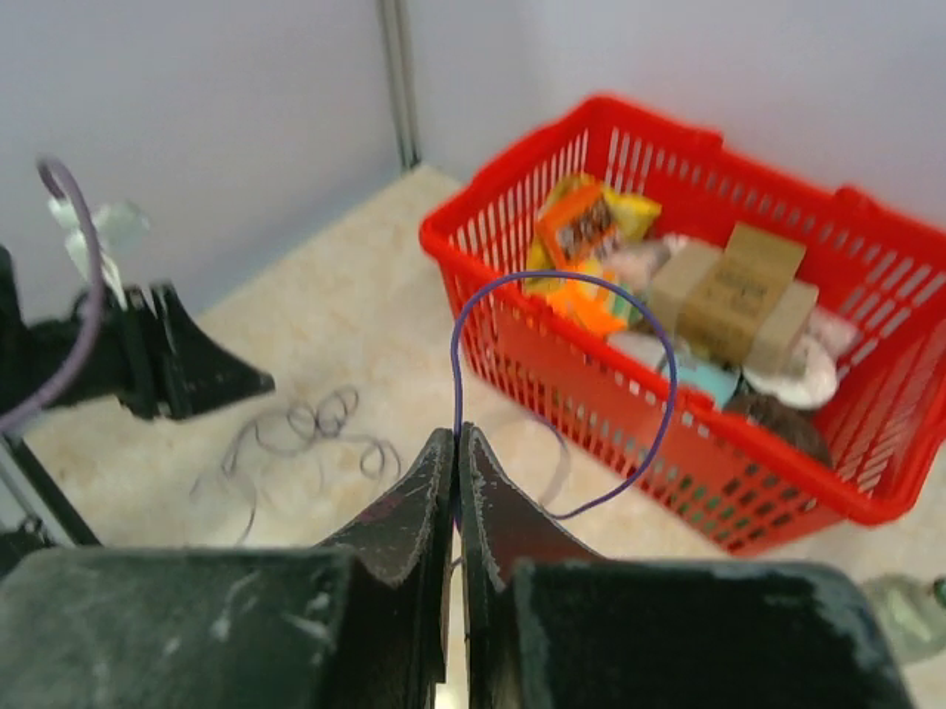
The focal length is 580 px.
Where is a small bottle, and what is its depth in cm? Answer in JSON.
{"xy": [908, 606], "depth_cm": 44.4}
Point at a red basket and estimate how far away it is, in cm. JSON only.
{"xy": [747, 491], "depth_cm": 48.0}
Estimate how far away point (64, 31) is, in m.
0.56
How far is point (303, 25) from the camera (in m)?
0.74
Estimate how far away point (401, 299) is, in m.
0.81
